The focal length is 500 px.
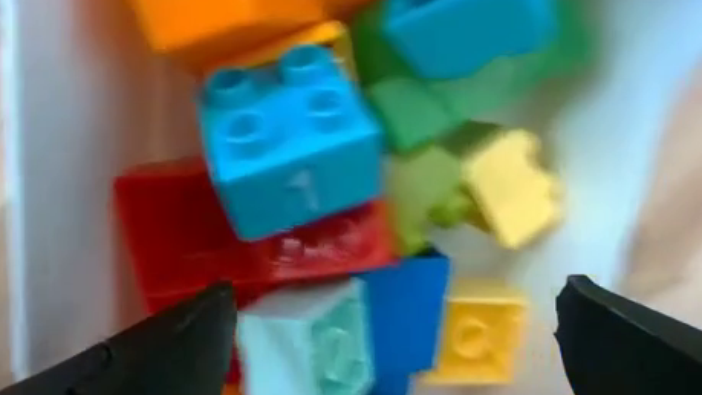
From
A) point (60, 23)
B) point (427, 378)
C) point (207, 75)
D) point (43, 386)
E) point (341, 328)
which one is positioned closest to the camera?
point (43, 386)

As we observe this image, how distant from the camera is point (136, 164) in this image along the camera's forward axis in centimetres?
13.4

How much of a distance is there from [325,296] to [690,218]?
0.164 meters

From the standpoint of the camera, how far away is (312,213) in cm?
10.1

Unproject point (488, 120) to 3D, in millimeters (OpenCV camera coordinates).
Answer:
(48, -27, 173)

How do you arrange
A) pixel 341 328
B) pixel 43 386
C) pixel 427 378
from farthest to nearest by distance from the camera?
pixel 427 378 → pixel 341 328 → pixel 43 386

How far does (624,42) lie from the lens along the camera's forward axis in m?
0.133

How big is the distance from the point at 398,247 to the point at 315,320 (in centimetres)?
3.2

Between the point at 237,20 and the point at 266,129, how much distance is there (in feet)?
0.066

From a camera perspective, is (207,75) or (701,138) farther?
(701,138)

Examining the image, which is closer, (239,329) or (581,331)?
(581,331)

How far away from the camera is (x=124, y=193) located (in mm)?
118

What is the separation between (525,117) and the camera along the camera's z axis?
6.89 inches

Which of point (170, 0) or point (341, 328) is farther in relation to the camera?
point (341, 328)

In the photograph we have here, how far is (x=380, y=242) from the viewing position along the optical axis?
0.119 metres

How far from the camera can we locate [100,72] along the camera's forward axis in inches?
3.98

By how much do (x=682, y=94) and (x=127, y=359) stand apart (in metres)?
0.205

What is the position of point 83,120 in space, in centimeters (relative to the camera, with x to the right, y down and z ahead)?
(-5.2, -1.5, 9.6)

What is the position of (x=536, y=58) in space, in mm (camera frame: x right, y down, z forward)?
(49, -37, 132)

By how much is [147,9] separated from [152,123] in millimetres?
70

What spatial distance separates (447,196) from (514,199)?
0.022 meters

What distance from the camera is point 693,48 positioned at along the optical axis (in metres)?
0.114

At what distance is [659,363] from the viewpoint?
7.3 cm
